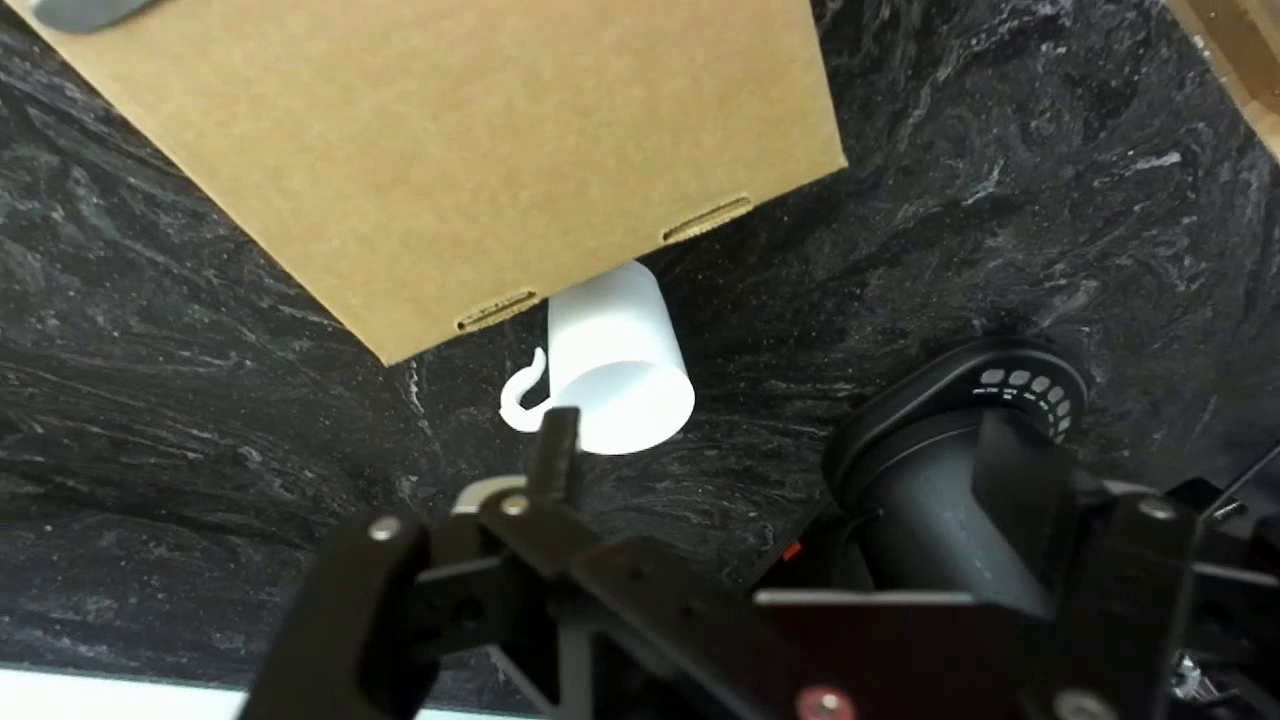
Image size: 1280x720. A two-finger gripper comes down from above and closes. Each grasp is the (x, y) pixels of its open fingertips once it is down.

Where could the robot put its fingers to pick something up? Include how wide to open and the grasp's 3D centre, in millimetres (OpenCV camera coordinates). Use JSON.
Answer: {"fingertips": [[484, 377], [552, 373]], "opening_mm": 38, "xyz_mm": [-72, 8, 416]}

